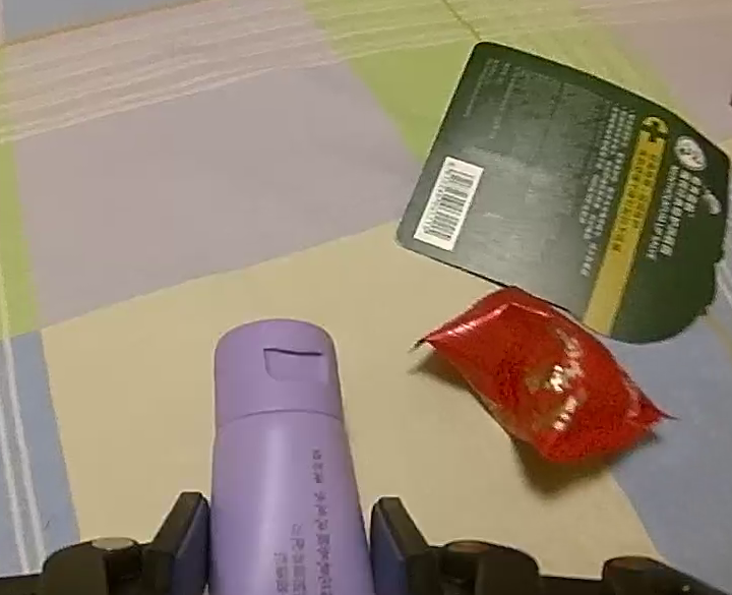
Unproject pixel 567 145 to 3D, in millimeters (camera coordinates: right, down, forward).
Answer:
(73, -54, 263)

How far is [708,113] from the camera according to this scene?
0.339m

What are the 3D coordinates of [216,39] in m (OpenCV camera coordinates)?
(-0.067, -0.119, 0.329)

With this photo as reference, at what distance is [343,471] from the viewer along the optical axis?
152mm

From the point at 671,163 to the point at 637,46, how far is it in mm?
141

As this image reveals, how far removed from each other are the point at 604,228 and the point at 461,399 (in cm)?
8.3

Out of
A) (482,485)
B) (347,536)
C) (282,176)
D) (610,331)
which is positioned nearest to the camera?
(347,536)

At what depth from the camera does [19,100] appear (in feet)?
0.953

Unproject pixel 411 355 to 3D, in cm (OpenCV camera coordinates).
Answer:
(1.4, 1.8, 23.1)

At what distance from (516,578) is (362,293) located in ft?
0.519

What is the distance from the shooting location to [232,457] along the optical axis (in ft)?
0.496

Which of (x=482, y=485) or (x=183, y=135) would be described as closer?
(x=482, y=485)

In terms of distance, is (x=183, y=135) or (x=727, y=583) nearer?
(x=727, y=583)

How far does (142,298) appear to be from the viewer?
233mm

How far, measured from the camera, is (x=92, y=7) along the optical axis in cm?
34.1

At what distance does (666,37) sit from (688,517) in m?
0.283

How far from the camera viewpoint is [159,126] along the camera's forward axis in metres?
0.286

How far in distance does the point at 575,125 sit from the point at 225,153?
131 millimetres

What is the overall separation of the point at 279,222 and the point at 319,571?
15.0cm

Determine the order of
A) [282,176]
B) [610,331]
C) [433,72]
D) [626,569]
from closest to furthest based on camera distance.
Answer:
1. [626,569]
2. [610,331]
3. [282,176]
4. [433,72]

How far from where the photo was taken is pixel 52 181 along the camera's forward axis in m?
0.262

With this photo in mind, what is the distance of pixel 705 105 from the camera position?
34.3 cm

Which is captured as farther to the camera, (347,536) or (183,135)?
(183,135)
